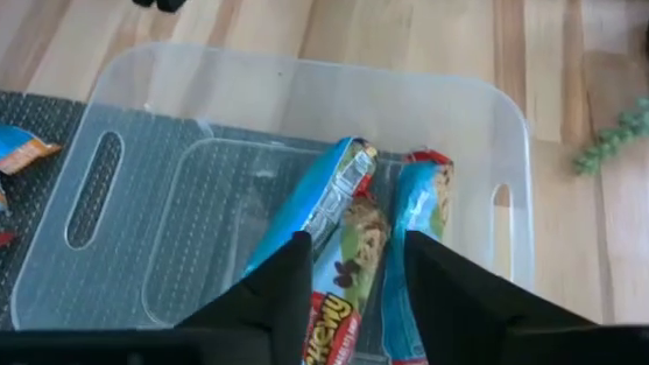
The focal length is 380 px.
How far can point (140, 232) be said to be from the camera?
9.15 inches

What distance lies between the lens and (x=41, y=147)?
237 mm

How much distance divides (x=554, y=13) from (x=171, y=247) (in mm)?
329

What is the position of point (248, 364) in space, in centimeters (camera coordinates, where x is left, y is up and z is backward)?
(0.9, -2.3, -4.7)

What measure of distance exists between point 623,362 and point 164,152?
257 millimetres

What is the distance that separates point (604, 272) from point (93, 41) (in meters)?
0.381

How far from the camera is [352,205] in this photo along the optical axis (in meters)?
0.203

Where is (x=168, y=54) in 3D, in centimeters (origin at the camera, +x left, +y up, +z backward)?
(11.5, 9.4, -28.1)

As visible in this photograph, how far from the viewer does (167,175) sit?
0.806 ft

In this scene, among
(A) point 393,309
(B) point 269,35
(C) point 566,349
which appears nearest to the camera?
(C) point 566,349

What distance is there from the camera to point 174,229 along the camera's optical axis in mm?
233

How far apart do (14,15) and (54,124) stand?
0.357 ft

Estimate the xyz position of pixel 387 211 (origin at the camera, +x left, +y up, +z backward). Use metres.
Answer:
(-0.037, -0.017, -0.225)

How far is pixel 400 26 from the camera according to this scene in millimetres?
290

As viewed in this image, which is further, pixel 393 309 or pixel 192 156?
pixel 192 156

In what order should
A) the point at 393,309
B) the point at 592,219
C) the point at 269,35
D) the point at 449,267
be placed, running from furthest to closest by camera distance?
1. the point at 269,35
2. the point at 592,219
3. the point at 393,309
4. the point at 449,267

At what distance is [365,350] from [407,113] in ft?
0.507

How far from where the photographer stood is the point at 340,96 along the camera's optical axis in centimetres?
26.7

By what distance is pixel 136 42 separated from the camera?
0.931ft

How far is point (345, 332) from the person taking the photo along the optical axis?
0.555ft

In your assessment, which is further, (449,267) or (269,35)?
(269,35)

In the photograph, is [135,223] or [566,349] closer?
[566,349]
